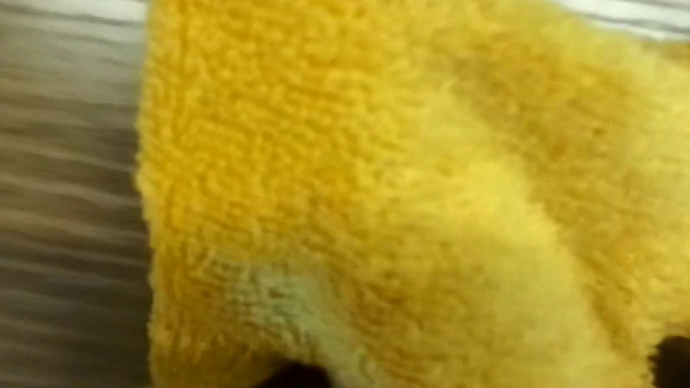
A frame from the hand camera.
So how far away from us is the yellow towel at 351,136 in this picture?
~12cm.
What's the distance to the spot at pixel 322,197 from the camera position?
~12cm.
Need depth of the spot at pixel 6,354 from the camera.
~13cm.
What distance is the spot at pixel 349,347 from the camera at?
~12cm.
